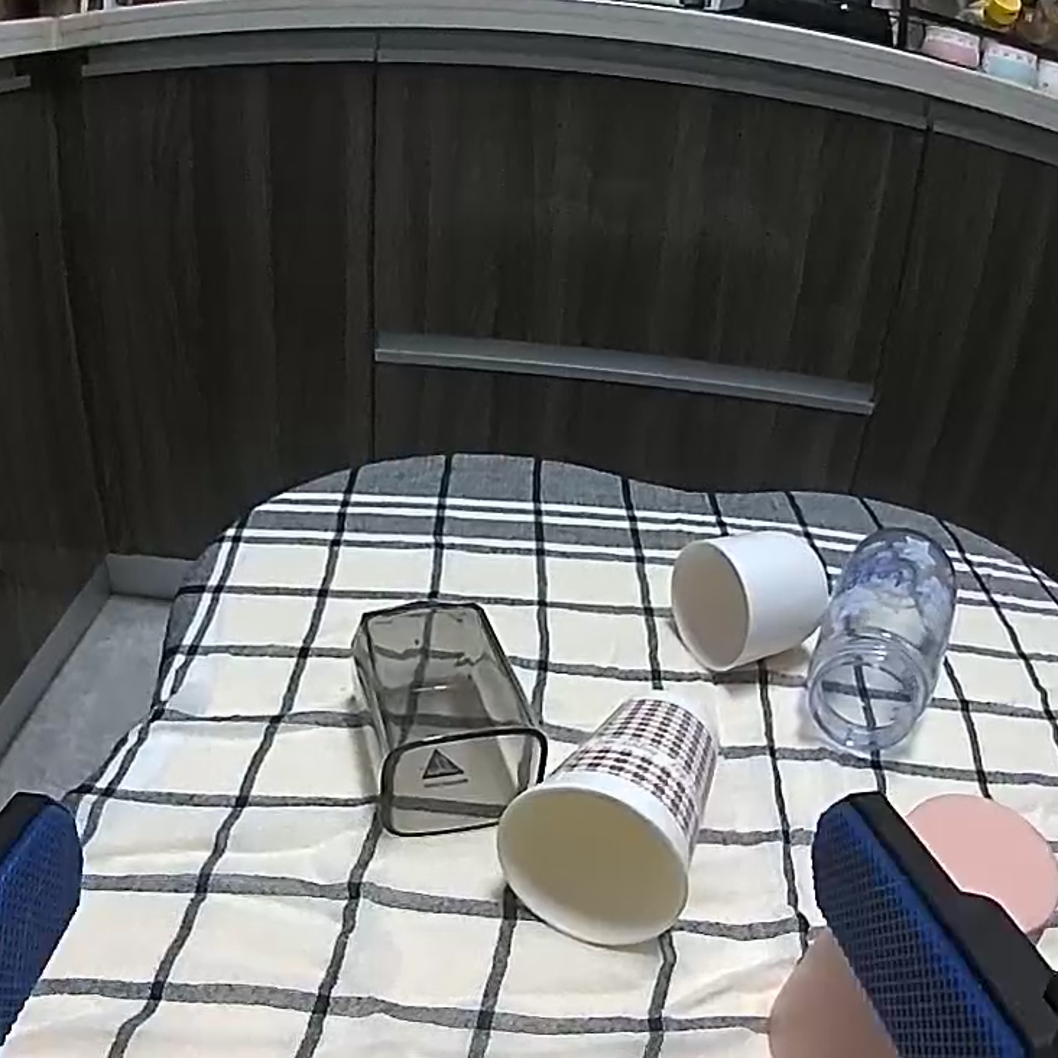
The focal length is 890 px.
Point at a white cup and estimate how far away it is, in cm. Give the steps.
Position in the image: (746, 594)
Endpoints: (735, 533), (764, 660)
Apparent size = √((764 − 735)² + (660 − 533)²) = 130 px
Physical size ≈ 6.6 cm
Distance from the camera = focal length × physical size ÷ apparent size = 890 × 6.6 ÷ 130 = 45.2 cm
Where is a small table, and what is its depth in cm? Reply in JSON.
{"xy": [294, 701], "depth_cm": 42.1}
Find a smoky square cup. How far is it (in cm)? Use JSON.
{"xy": [441, 708], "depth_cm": 34.4}
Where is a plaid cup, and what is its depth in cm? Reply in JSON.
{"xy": [609, 818], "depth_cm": 29.1}
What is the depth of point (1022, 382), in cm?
90.3
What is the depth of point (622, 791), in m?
0.290
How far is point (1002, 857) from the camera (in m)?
0.217
